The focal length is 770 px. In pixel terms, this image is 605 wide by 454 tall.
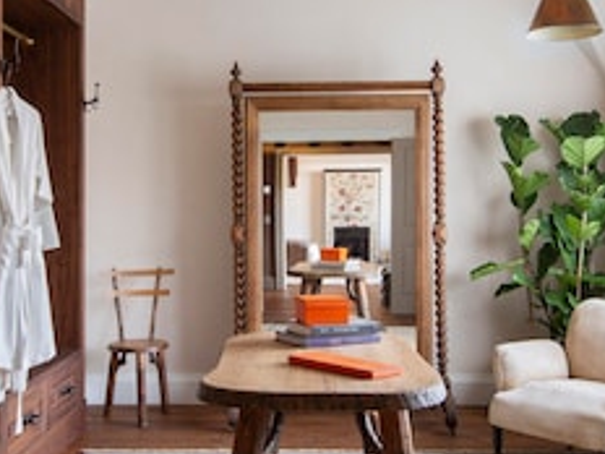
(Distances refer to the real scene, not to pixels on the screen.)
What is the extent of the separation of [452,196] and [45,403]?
105 inches

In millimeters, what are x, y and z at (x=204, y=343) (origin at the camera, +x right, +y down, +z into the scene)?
(-624, 734, 4885)

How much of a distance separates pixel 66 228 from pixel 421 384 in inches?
103

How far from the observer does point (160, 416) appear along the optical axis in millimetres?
4577

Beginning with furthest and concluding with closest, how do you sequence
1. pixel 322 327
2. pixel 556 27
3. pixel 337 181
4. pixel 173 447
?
pixel 337 181
pixel 173 447
pixel 556 27
pixel 322 327

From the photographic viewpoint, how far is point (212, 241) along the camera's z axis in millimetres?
4864

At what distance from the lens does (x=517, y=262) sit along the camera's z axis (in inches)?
182

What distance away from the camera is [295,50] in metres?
4.83

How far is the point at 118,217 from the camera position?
486 cm

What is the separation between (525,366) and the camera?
147 inches

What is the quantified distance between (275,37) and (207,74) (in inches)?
19.0

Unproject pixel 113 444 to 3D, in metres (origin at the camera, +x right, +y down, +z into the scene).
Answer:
(-0.98, 1.12, 3.97)

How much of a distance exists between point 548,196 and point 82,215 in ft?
9.17

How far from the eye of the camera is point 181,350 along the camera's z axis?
4885 mm

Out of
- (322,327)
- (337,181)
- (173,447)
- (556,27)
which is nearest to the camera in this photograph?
(322,327)

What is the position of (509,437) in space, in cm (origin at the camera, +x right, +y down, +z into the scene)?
(109, 111, 413)

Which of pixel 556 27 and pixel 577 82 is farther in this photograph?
pixel 577 82

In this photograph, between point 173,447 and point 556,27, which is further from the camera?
point 173,447

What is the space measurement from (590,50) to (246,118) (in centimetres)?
209

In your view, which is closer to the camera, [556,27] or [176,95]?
[556,27]

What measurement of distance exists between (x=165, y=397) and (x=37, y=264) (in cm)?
166

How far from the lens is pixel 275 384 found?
2073 millimetres

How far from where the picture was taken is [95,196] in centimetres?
485
